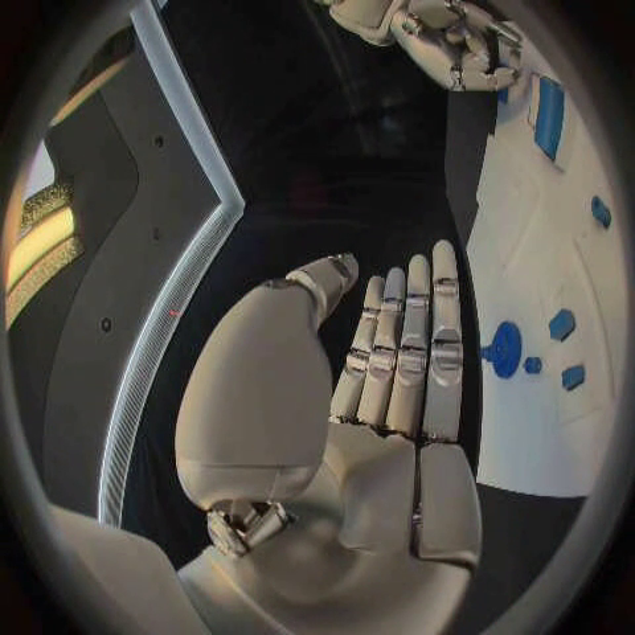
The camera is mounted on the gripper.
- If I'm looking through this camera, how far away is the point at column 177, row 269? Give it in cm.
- The depth is 110 cm.
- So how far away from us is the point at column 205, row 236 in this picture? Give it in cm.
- Close to 123 cm.
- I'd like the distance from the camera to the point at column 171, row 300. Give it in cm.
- I'd say 109 cm.
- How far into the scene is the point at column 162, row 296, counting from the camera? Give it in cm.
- 103 cm, roughly.
